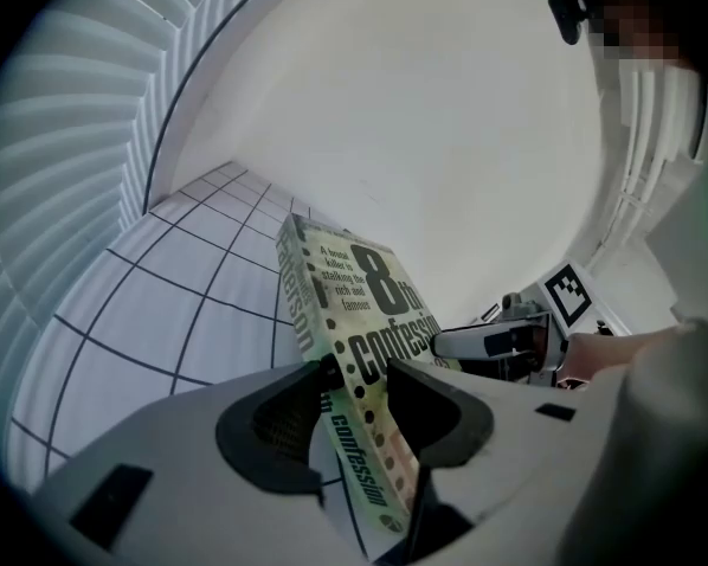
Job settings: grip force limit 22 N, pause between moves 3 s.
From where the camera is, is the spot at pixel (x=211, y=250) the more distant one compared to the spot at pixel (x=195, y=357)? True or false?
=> True.
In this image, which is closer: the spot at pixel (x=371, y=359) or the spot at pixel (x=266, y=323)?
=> The spot at pixel (x=371, y=359).
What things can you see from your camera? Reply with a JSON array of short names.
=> ["book", "black gripper jaws", "white surface with black grid lines", "black and white square marker", "white wall", "white slatted surface", "part of an arm or hand"]
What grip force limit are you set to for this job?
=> My grip force limit is 22 N.
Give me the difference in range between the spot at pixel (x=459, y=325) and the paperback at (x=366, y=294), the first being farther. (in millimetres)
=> 1264 mm.
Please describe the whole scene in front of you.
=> A thick book with a pale yellow-green cover and dark lettering is between or just beyond my black gripper jaws, above a white surface with black grid lines. Behind it is a plain pale wall, with white slats on the left. On the right there is a black and white square marker and part of someone's arm or hand.
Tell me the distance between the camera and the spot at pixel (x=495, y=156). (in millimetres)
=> 453 mm.
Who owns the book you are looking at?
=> Can't tell from the photo.
